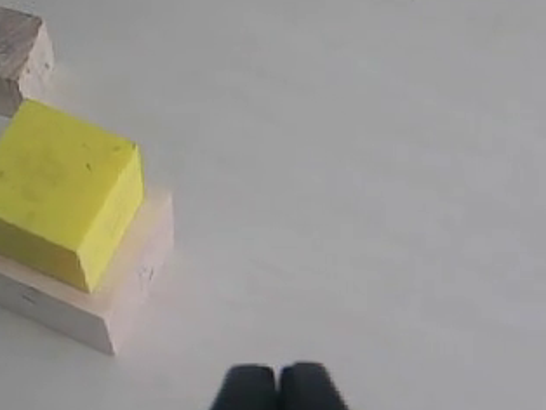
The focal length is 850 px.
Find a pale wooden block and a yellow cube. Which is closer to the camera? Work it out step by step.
Pale wooden block: pixel (98, 318), depth ≈ 44.3 cm
Yellow cube: pixel (54, 193), depth ≈ 39.5 cm
Compare the depths: 39.5 < 44.3
Closer to the camera: yellow cube
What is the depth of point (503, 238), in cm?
55.5
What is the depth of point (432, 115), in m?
0.593
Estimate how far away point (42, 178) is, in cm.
39.8
